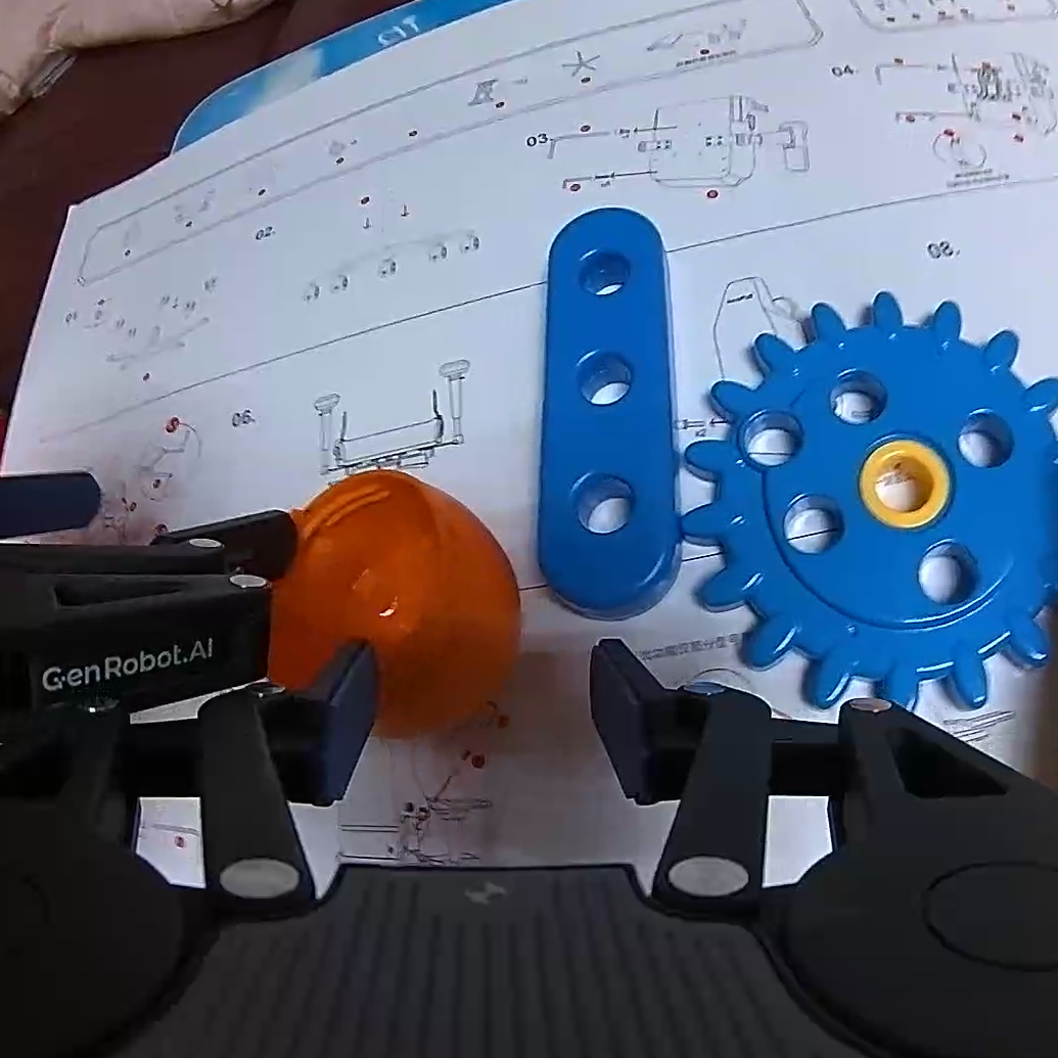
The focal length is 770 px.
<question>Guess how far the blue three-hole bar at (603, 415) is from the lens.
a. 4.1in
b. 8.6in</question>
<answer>b</answer>
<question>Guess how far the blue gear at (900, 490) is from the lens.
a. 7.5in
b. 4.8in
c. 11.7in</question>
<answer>a</answer>
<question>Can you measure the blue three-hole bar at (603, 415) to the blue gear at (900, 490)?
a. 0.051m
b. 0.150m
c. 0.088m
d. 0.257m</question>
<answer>c</answer>
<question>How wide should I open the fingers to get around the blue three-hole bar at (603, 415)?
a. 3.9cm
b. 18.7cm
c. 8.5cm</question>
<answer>a</answer>
